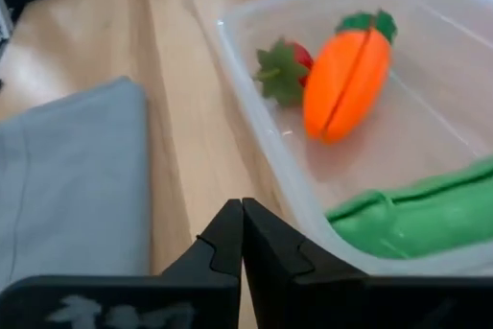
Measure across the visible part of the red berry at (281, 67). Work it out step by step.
Physical span ≈ 3.3 cm
Opposite edges: (273, 98), (289, 42)
Apparent span = √((289 − 273)² + (98 − 42)²) = 58 px
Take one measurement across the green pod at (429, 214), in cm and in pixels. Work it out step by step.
Physical span ≈ 2.6 cm
Opposite edges: (420, 181), (440, 251)
Apparent span = √((440 − 420)² + (251 − 181)²) = 73 px
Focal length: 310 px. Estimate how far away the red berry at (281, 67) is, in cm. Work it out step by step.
Distance from the camera = focal length × physical span ÷ apparent span = 310 × 3.3 ÷ 58 = 17.6 cm
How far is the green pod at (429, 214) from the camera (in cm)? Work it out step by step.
Distance from the camera = focal length × physical span ÷ apparent span = 310 × 2.6 ÷ 73 = 11.0 cm
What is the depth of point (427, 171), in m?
0.15
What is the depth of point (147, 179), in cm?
17.4
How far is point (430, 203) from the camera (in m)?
0.11
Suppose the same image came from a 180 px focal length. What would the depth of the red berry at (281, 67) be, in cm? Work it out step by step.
Distance from the camera = focal length × physical span ÷ apparent span = 180 × 3.3 ÷ 58 = 10.2 cm
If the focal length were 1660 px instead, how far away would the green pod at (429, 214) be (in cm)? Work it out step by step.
Distance from the camera = focal length × physical span ÷ apparent span = 1660 × 2.6 ÷ 73 = 59.1 cm
